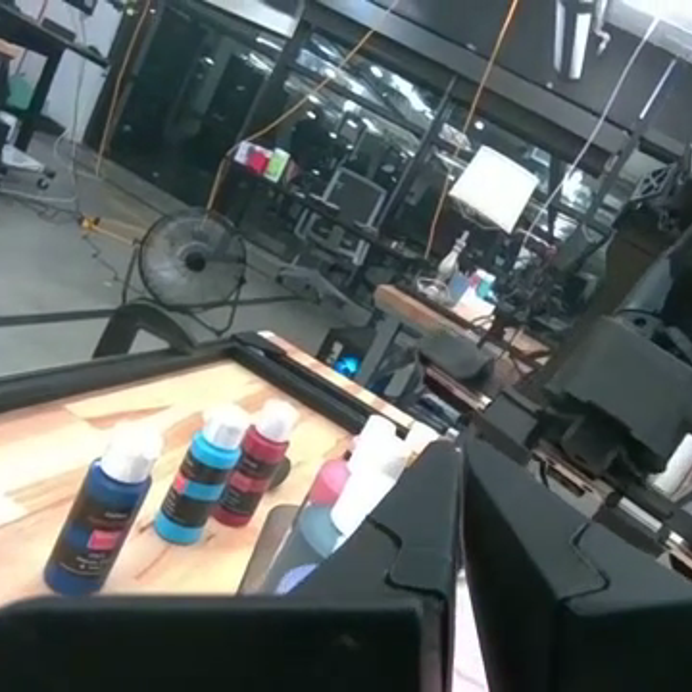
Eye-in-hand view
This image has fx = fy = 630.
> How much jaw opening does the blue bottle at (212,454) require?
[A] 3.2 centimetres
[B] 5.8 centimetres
[A] 3.2 centimetres
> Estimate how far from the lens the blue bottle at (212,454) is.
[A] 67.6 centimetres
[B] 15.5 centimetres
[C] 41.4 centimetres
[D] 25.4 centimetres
[C] 41.4 centimetres
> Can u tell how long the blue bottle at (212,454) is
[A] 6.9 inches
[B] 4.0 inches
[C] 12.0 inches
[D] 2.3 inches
[B] 4.0 inches
